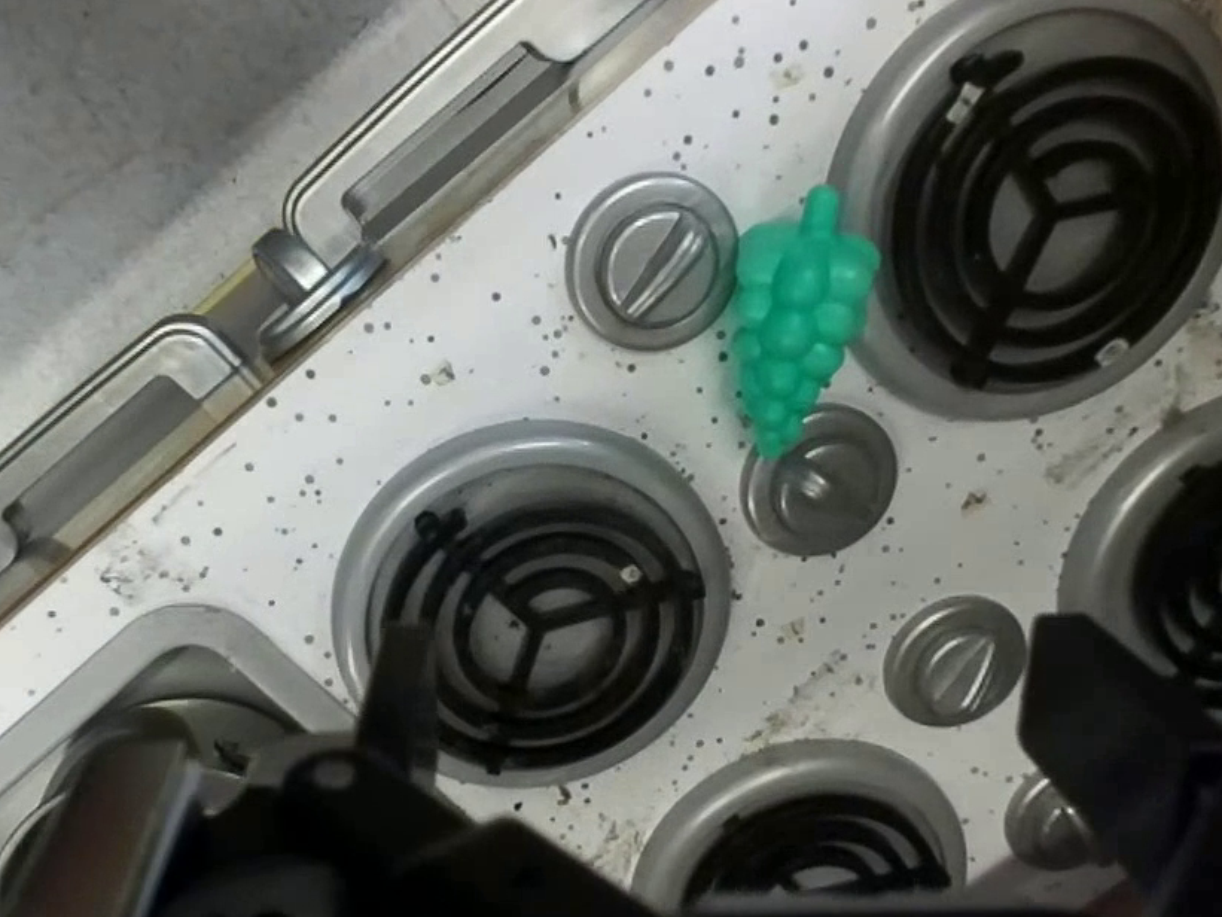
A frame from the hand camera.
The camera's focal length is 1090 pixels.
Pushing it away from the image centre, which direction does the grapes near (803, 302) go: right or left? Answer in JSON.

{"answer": "right"}

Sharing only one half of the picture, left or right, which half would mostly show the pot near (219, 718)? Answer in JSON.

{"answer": "left"}

